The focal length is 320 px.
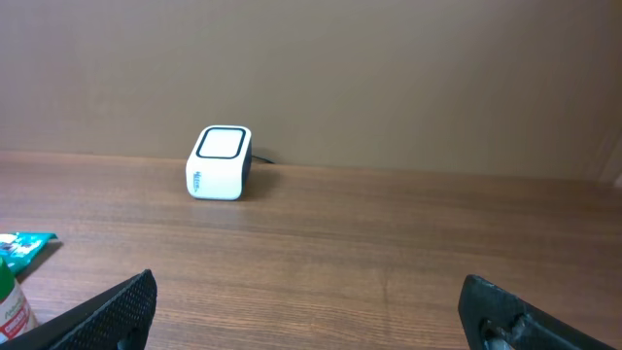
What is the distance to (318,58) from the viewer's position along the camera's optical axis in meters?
0.546

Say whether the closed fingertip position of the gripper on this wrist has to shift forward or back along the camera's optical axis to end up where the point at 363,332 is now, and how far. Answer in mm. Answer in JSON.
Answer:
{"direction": "forward", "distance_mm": 197}

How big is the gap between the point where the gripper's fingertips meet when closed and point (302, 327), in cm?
22.9

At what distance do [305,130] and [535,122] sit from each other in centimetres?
41.5

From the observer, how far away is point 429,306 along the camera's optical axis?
1.052 ft

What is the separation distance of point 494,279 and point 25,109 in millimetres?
872

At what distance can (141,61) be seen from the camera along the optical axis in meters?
0.573

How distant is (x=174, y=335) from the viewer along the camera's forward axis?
11.19 inches

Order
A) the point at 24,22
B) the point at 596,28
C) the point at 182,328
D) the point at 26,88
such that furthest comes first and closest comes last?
the point at 26,88, the point at 24,22, the point at 596,28, the point at 182,328

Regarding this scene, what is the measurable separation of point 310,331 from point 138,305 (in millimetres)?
240

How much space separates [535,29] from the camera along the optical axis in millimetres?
498

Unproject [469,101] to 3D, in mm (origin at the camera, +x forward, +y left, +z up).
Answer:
(556, -287, 128)

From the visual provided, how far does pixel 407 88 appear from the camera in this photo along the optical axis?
0.555 m

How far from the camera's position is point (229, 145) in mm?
521

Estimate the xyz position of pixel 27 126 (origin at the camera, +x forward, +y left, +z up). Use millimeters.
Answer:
(652, 585, 98)

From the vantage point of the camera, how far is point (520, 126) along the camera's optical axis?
56.7 cm

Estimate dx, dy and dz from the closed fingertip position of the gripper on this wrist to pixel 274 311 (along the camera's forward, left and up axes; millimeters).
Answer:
(216, 33, -101)

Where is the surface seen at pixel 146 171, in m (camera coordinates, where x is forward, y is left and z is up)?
(0.597, 0.307, 0.004)

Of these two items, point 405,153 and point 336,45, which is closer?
point 336,45

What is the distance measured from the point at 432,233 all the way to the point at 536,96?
33.0 cm

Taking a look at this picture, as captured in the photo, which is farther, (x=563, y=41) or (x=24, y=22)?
(x=24, y=22)

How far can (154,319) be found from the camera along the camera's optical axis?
0.299 meters

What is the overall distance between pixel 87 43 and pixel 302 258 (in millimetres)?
550

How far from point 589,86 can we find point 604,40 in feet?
0.232

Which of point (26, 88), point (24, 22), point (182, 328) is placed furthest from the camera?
point (26, 88)

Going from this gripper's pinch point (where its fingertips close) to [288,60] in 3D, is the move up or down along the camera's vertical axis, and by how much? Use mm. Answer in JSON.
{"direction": "up", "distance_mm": 233}

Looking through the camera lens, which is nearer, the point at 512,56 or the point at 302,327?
the point at 302,327
